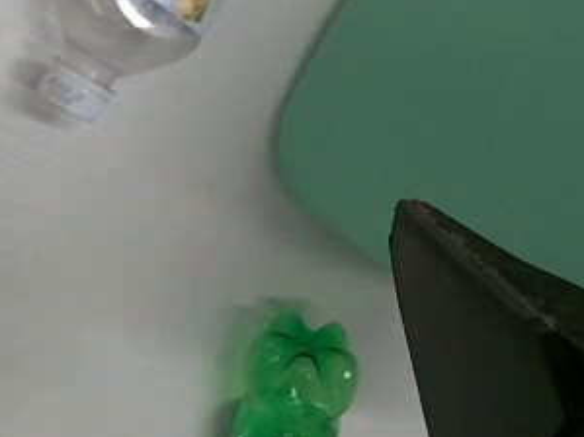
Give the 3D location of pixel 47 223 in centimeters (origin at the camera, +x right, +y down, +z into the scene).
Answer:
(-12.3, 0.3, 37.7)

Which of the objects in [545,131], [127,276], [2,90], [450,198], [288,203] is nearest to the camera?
[545,131]

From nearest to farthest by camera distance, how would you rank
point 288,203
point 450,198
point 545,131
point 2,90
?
1. point 545,131
2. point 450,198
3. point 2,90
4. point 288,203

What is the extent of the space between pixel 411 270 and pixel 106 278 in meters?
0.288

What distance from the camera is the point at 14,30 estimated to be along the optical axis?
0.336m

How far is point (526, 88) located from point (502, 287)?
208 millimetres

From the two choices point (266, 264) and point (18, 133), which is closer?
point (18, 133)

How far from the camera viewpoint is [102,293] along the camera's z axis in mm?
406

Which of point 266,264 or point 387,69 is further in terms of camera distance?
point 266,264

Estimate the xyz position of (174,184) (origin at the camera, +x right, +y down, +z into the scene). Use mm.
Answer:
(-63, -18, 407)

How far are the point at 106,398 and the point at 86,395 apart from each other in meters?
0.012

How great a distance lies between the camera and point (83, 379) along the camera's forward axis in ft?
1.372

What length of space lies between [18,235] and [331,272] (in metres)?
0.195

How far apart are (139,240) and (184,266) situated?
3.2cm

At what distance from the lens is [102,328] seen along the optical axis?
413mm

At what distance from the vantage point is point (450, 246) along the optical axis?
0.121m

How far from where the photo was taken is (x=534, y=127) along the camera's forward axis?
0.284m

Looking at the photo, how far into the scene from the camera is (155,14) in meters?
0.305

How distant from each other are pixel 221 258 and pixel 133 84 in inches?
4.55

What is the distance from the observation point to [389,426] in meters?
0.555

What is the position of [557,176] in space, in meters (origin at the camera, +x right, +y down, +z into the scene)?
(0.089, -0.015, 0.269)

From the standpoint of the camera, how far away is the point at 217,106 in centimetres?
40.4

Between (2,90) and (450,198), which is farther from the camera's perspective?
(2,90)
